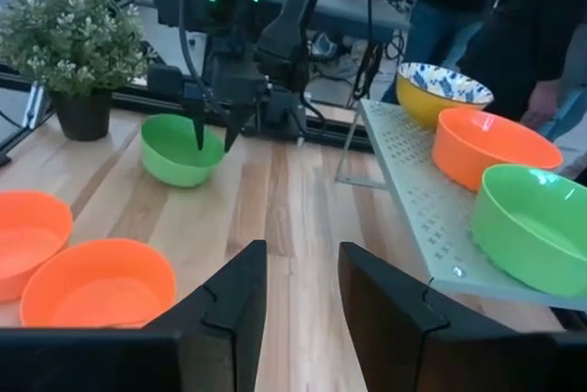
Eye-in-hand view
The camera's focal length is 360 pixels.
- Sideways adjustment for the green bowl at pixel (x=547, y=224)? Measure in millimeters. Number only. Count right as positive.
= 236
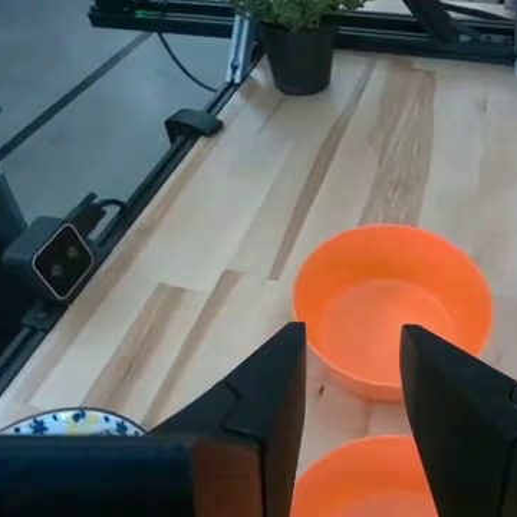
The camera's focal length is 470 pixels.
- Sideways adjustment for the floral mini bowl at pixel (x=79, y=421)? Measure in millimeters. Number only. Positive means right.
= -125
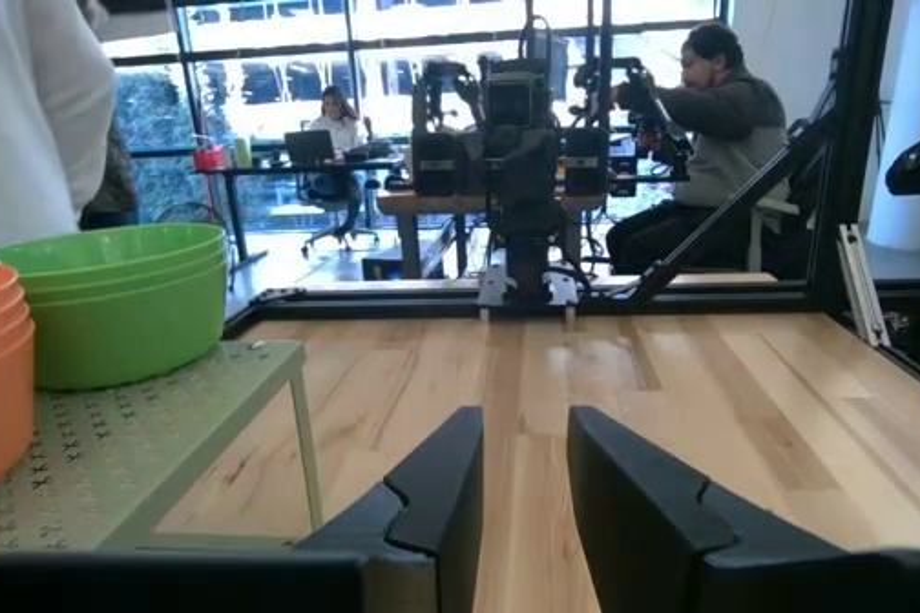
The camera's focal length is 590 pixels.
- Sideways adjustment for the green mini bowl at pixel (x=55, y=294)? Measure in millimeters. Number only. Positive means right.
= -183
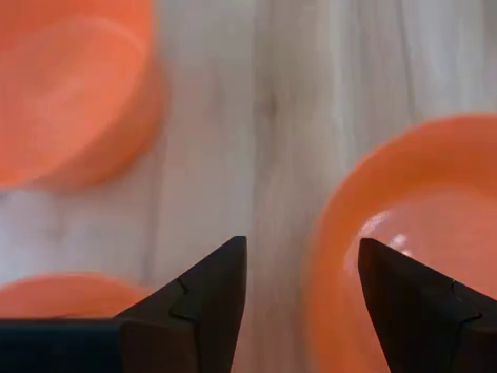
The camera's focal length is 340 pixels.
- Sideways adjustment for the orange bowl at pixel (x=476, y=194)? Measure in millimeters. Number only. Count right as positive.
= 76
